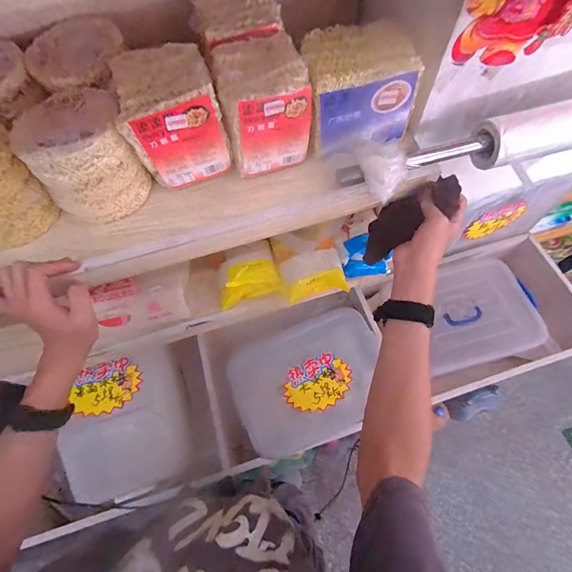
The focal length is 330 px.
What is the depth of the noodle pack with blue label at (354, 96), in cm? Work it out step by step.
Edges: (342, 25), (342, 150)
Actual size ≈ 16.2 cm
Size in the image = 150 − 25 = 125 px
Distance = focal length × actual size / size in the image = 330 × 16.2 / 125 = 42.8 cm
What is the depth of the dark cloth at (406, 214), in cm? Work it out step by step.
Edges: (366, 245), (461, 188)
Actual size ≈ 16.2 cm
Size in the image = √((461 − 366)² + (245 − 188)²) = 111 px
Distance = focal length × actual size / size in the image = 330 × 16.2 / 111 = 48.2 cm
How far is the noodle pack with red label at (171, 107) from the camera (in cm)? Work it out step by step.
Edges: (148, 48), (187, 185)
Actual size ≈ 17.6 cm
Size in the image = √((187 − 148)² + (185 − 48)²) = 142 px
Distance = focal length × actual size / size in the image = 330 × 17.6 / 142 = 40.9 cm
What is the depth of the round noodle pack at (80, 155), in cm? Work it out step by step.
Edges: (53, 93), (117, 221)
Actual size ≈ 17.3 cm
Size in the image = √((117 − 53)² + (221 − 93)²) = 143 px
Distance = focal length × actual size / size in the image = 330 × 17.3 / 143 = 39.9 cm
